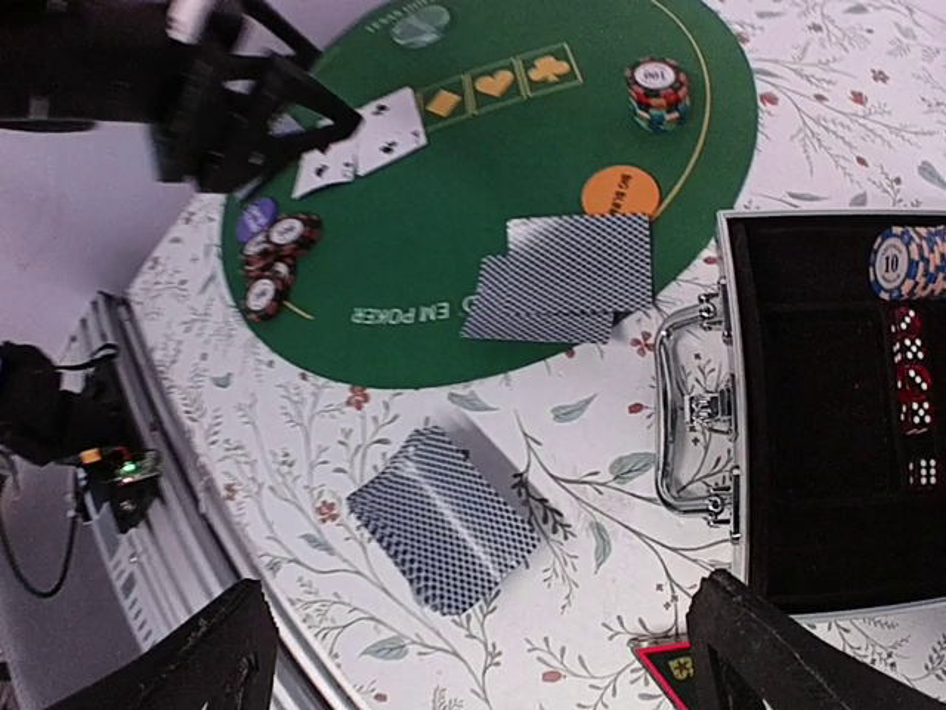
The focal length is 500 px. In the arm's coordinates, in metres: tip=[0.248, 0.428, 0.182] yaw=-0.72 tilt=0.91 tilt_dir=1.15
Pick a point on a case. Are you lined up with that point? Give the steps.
Case: at (829, 514)
Where the gripper would land, going straight down: (600, 575)
Offset right in the image ≈ 0.116 m
Offset up in the image ≈ 0.013 m
Image right, in the arm's axes = (cos(yaw), sin(yaw)) = (cos(-0.72), sin(-0.72)) = (0.752, -0.659)
Image up, in the arm's axes = (-sin(yaw), cos(yaw)) = (0.659, 0.752)
Move = offset right × image right + offset up × image up = 0.116 × (0.752, -0.659) + 0.013 × (0.659, 0.752) = (0.096, -0.067) m
Target = tip + move = (0.248, 0.428) + (0.096, -0.067) = (0.344, 0.361) m
Distance to move = √(0.096² + (-0.067)²) = 0.117 m
Lined up (within 0.02 m)? 0.117 ≥ 0.02, so no
